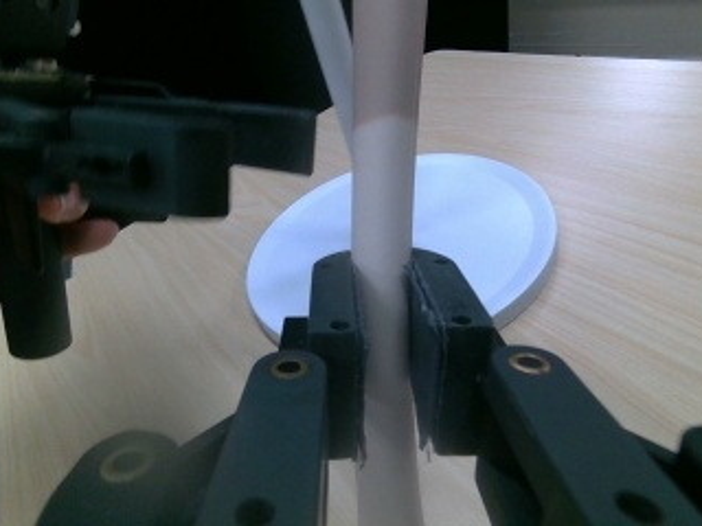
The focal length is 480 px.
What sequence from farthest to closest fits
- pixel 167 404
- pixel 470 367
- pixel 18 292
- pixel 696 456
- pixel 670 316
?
pixel 167 404, pixel 670 316, pixel 18 292, pixel 470 367, pixel 696 456

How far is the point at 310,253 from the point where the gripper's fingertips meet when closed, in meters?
0.228

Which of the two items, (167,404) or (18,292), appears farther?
(167,404)

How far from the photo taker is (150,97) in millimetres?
186

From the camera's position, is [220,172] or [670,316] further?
[670,316]

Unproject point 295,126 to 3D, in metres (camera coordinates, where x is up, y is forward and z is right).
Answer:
(0.050, 0.174, -0.021)

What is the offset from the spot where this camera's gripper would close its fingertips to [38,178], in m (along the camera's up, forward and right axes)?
(0.028, 0.007, -0.086)

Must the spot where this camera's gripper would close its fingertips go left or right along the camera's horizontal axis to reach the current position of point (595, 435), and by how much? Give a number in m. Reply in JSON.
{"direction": "right", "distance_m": 0.023}

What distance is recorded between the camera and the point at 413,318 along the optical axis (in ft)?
0.308

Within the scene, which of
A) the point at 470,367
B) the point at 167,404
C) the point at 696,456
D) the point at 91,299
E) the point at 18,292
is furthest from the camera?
the point at 91,299

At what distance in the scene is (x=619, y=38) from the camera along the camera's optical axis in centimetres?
141.4

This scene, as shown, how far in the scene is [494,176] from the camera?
345 mm

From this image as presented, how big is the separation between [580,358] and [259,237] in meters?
0.259

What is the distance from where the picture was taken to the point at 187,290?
0.368 metres

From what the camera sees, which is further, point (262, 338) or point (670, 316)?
point (262, 338)

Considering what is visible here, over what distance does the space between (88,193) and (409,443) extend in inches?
3.86

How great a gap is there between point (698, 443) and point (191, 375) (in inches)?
10.96

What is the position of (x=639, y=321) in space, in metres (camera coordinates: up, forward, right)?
(-0.028, 0.237, 0.141)

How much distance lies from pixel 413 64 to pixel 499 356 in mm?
52

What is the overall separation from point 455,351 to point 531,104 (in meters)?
0.432

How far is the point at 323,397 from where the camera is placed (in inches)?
2.48

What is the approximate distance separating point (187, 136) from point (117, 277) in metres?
0.356

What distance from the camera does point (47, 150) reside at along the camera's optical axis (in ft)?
0.381

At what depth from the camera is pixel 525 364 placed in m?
0.071

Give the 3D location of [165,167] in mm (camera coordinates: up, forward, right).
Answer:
(22, 110, -43)

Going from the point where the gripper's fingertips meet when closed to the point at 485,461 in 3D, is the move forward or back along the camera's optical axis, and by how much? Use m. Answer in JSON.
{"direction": "back", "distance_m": 0.038}

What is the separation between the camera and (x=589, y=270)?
270 mm
